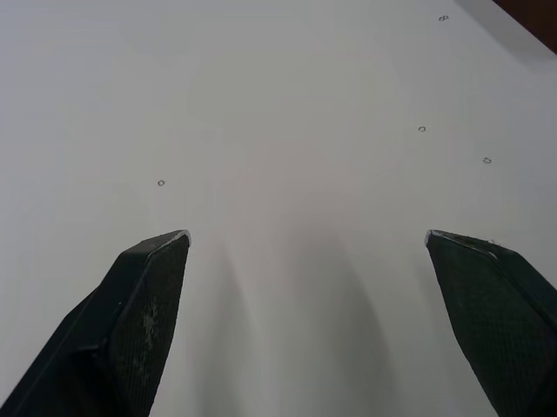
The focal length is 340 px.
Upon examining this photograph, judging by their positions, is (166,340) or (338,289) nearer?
(166,340)

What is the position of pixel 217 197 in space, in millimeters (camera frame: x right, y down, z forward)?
(-29, -4, 161)

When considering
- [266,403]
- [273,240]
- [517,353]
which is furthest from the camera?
[273,240]

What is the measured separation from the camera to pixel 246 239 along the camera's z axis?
5.85 inches

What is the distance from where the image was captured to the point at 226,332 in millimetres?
129

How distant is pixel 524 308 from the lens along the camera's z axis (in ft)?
0.20

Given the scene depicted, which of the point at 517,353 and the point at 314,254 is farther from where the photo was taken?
the point at 314,254

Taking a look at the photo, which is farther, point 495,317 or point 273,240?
point 273,240

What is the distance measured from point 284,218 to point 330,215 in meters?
0.02

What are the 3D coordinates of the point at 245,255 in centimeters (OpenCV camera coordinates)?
(-1.4, 2.1, 14.5)

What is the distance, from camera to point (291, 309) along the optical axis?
132 millimetres

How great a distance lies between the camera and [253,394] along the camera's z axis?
117mm

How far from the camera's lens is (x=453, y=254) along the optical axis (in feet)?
0.28

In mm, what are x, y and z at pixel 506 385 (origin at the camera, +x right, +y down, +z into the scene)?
(45, 36, 67)

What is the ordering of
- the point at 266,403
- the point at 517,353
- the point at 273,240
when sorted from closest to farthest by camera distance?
the point at 517,353
the point at 266,403
the point at 273,240

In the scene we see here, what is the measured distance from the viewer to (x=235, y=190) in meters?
0.16

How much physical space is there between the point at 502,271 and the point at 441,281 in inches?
0.95

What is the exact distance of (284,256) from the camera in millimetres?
143

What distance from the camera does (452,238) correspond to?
0.294 feet

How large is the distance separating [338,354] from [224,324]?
0.143 feet

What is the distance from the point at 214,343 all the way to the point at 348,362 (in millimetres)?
49

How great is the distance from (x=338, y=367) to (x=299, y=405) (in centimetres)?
1.8
